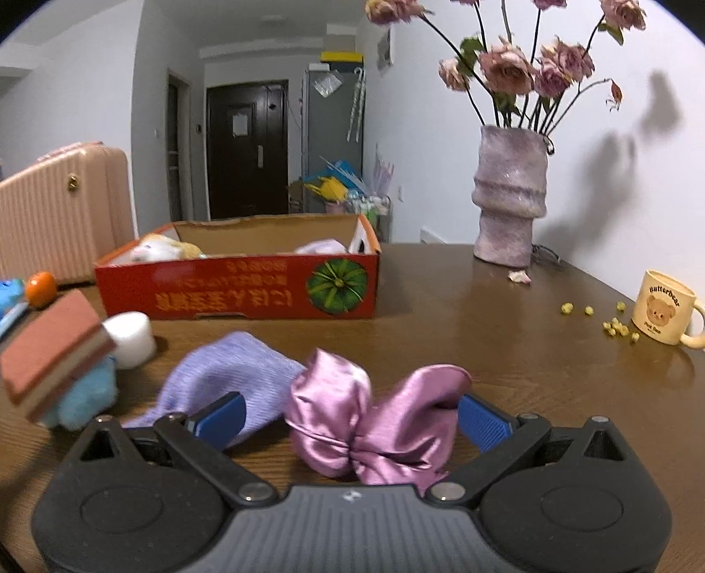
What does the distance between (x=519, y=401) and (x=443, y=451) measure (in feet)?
0.372

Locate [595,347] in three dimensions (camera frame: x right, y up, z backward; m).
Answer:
(0.267, -0.033, -0.290)

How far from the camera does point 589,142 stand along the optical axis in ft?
1.520

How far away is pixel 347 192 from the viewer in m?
2.306

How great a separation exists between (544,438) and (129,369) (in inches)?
12.08

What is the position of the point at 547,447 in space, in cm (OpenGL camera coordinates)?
(5.5, -3.7, -7.6)

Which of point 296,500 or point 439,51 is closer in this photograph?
point 296,500

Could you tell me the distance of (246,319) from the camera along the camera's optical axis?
13.08 inches

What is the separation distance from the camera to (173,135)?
117.78 inches

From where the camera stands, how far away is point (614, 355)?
0.274 m

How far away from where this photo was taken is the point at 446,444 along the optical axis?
152 mm

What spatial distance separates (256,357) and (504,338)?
0.239 metres

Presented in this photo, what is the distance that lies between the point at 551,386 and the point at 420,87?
1.621 meters

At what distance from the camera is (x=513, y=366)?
267mm

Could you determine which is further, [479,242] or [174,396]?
[479,242]

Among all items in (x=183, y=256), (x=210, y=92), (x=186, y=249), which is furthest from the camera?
(x=210, y=92)

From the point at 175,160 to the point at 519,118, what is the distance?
399.4 centimetres

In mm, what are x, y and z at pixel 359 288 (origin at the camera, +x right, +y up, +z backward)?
(6, 29, -320)

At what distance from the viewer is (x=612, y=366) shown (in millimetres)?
258

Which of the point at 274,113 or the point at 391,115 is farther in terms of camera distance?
the point at 274,113

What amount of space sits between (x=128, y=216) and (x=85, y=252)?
0.411 ft

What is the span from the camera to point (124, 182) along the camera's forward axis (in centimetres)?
46.0

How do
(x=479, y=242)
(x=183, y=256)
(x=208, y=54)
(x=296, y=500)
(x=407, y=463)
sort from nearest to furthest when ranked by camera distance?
(x=296, y=500) < (x=407, y=463) < (x=183, y=256) < (x=479, y=242) < (x=208, y=54)
